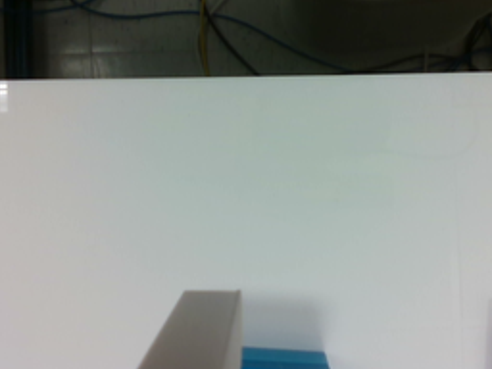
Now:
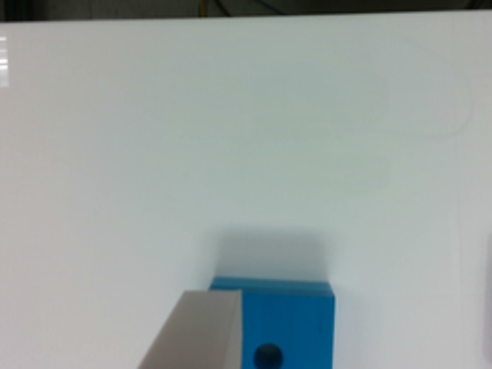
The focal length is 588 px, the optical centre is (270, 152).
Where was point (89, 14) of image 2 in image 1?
[89, 42]
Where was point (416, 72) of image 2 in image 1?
[413, 135]
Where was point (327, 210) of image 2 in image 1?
[322, 275]
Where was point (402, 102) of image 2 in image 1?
[399, 166]
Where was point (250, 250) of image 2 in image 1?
[243, 317]
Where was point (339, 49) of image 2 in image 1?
[335, 110]
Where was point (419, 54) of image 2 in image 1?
[417, 117]
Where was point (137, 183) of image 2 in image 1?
[127, 246]
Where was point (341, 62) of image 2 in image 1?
[337, 124]
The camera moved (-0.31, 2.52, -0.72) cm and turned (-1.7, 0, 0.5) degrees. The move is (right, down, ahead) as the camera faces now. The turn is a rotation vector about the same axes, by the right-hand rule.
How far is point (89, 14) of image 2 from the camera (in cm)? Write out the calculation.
Same point in image 1: (89, 42)
Lens distortion: small
Corrected for the turn = (89, 42) rotated by (1.7, 0, -0.5) degrees = (87, 25)
Disparity in y = 25 - 14 = 11 px
Pixels from centre = 25 - 152 = -127 px
Depth = (focal length × move down - pixels from centre × move ahead) / disparity = (588 × 2.52 - (-127) × (-0.72)) / 11 = (1481.76 - 91.44) / 11 = 1390.32 / 11 = 126.4 cm
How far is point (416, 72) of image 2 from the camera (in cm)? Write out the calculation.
Same point in image 1: (413, 135)
Lens distortion: small
Corrected for the turn = (413, 135) rotated by (1.7, 0, -0.5) degrees = (413, 116)
Disparity in y = 116 - 72 = 44 px
Pixels from centre = 116 - 152 = -36 px
Depth = (focal length × move down - pixels from centre × move ahead) / disparity = (588 × 2.52 - (-36) × (-0.72)) / 44 = (1481.76 - 25.92) / 44 = 1455.84 / 44 = 33.1 cm
